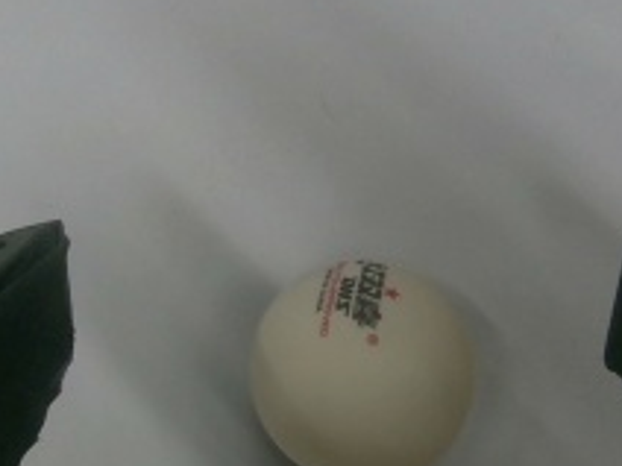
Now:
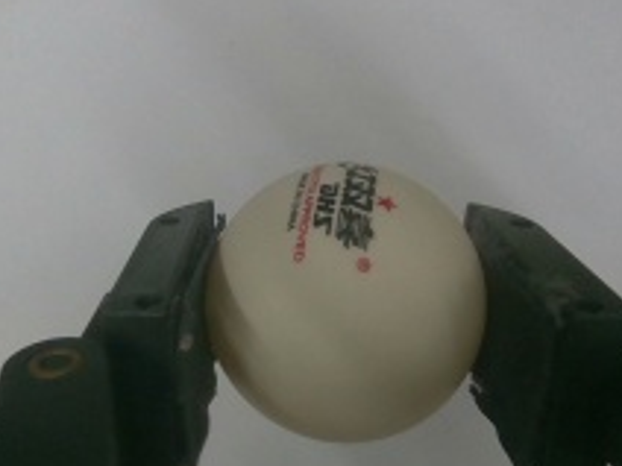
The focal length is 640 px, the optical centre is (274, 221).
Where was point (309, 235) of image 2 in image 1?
moved
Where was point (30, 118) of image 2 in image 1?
out of view
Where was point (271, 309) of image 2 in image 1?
moved
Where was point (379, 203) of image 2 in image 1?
moved
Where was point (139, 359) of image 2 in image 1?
on the gripper
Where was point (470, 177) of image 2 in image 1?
[380, 47]
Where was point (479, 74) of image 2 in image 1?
out of view
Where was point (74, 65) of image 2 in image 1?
out of view
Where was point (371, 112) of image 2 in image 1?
out of view
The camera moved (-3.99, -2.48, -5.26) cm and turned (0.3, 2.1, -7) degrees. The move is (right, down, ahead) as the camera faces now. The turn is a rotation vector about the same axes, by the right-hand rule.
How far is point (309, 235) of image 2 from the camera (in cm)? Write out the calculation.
Same point in image 1: it moved, so can't triangulate
Depth by eye ≈ 7.4 cm
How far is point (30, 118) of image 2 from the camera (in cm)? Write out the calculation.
Same point in image 1: out of view, so can't triangulate
Depth by eye ≈ 20.9 cm
